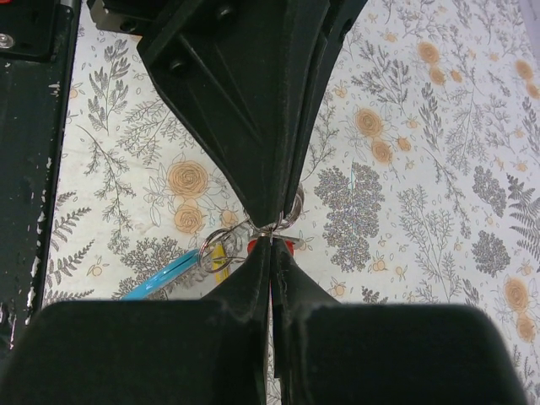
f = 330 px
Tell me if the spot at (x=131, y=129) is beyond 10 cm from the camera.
Yes
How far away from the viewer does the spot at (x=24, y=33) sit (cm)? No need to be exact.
Roughly 31 cm
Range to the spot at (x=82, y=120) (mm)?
Roughly 310 mm
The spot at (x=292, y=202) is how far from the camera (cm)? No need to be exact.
Roughly 14 cm
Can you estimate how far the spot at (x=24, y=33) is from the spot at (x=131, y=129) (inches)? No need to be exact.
Roughly 5 in
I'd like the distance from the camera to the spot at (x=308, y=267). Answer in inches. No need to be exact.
Roughly 13 in
